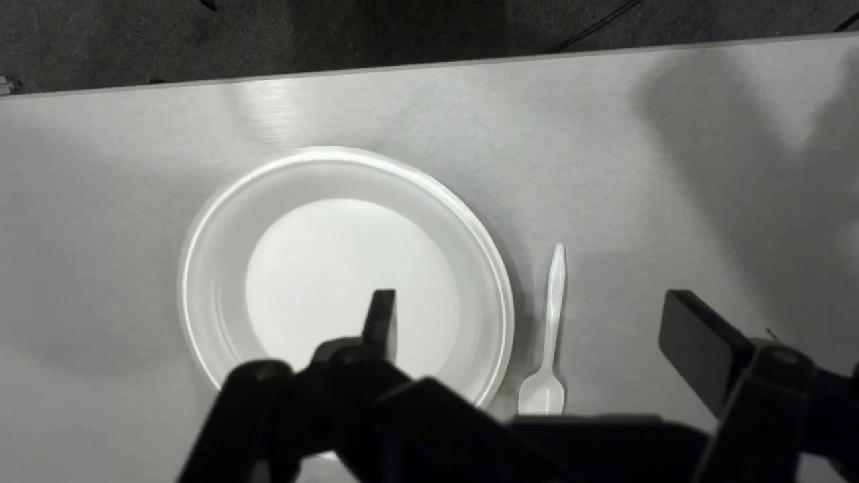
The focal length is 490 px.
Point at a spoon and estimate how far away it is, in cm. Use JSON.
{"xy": [541, 391], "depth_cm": 34.1}
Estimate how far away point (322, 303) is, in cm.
34.3
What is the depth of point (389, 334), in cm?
13.2
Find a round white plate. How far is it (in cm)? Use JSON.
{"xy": [335, 225], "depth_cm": 32.7}
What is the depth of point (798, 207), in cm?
29.2
